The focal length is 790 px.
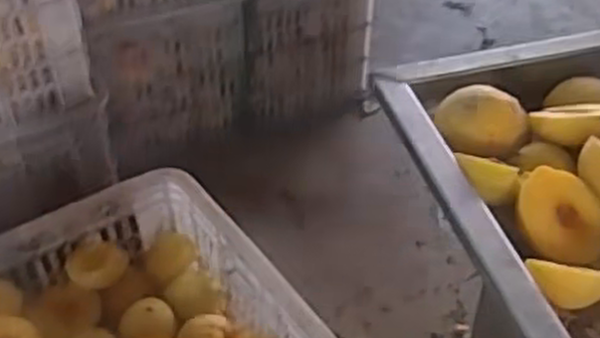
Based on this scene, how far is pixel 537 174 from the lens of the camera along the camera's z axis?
62.3 centimetres

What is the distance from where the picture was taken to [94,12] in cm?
112.7

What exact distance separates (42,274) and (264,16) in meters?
0.584

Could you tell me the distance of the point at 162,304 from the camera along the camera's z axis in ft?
2.810

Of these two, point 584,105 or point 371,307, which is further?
point 371,307

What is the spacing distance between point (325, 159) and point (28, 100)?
21.12 inches

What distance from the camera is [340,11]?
1.314 meters

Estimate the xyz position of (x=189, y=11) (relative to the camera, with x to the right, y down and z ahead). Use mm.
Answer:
(-167, -238, 1191)

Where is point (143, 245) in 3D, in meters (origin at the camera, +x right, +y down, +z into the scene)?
(-0.186, 0.091, 0.934)

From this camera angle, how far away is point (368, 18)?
1353mm

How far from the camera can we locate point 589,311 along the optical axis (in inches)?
22.45

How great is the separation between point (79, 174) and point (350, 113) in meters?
0.560

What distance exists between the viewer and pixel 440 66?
730 mm

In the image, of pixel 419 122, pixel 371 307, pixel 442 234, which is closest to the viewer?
pixel 419 122

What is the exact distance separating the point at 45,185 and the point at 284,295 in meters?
0.420

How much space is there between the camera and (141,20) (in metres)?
1.168

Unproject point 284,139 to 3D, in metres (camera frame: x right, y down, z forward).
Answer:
(-0.028, -0.051, 1.360)

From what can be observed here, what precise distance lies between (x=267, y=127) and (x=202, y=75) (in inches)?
6.66

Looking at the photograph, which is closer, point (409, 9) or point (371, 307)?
point (371, 307)

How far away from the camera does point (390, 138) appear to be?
136.0 centimetres

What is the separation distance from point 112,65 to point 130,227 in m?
0.366

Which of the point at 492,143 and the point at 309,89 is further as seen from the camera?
the point at 309,89

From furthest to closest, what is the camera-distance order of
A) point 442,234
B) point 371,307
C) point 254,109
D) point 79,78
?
point 254,109 > point 442,234 > point 371,307 > point 79,78
